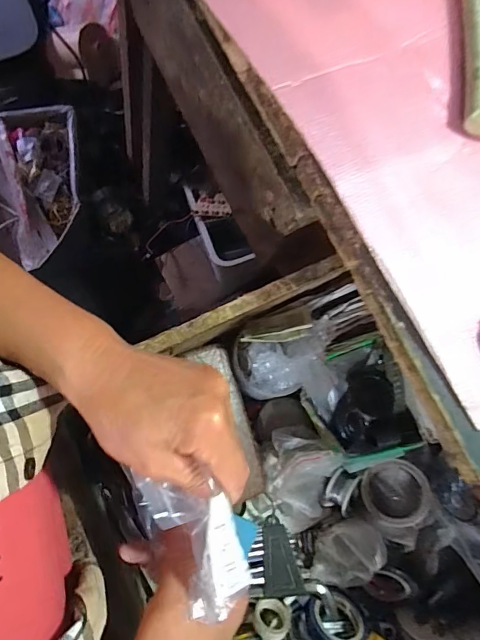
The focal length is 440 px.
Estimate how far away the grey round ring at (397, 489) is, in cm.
41.5
